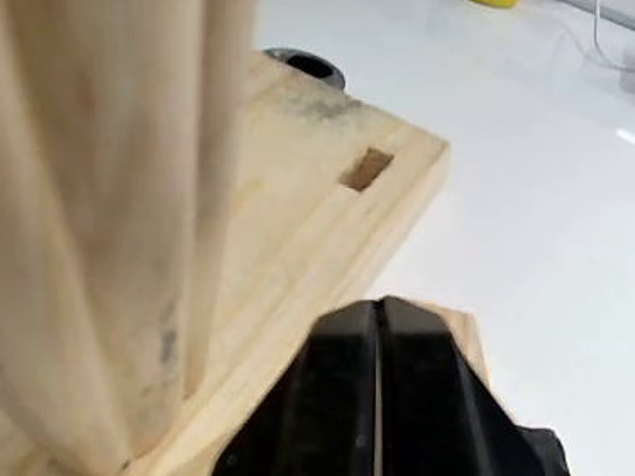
Query: Which is nearest the camera out of point (276, 160) and point (581, 92)?
Result: Point (276, 160).
Query: Is point (412, 168) out past 330 mm from the camera?
Result: No.
Query: What distance is there between point (534, 334) and point (305, 283)? I need it in millimeters.
Result: Around 101 mm.
Query: How far does point (534, 334) lie from the point of view of this shot? I need it in millimeters.
Result: Around 204 mm.
Query: Estimate depth: point (305, 283). I need it in millimeters.
Result: Around 176 mm.
Query: Can you measure point (266, 195) to point (276, 160)? I need it in millimeters.
Result: Around 24 mm.
Query: Depth estimate for point (266, 195), please. I need it in millimeters.
Result: Around 205 mm.
